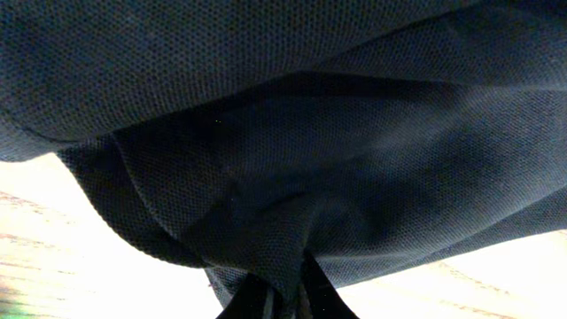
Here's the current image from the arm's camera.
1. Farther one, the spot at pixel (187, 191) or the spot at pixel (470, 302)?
The spot at pixel (470, 302) is the farther one.
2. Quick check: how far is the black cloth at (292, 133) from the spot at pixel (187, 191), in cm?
About 3.1 cm, straight-line.
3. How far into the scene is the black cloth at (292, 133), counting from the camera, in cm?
The depth is 7.7 cm.
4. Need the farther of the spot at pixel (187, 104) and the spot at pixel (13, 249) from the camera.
The spot at pixel (13, 249) is further away.
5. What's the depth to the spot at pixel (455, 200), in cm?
Around 9.0 cm.
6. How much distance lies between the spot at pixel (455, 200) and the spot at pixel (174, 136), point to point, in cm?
approx 8.6 cm
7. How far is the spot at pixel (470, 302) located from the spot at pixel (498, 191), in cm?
Around 8.8 cm, point to point.
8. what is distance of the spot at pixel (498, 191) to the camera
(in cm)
I'd estimate 9.0 cm.
